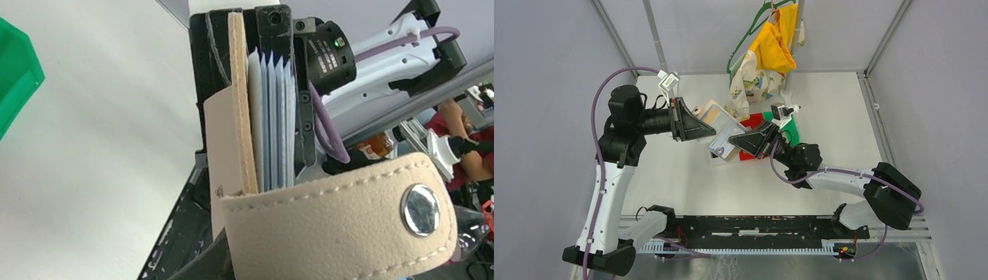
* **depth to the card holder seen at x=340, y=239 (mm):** 72
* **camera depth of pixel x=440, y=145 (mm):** 1506
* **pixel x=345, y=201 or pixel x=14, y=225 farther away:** pixel x=14, y=225
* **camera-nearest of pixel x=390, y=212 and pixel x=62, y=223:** pixel x=390, y=212
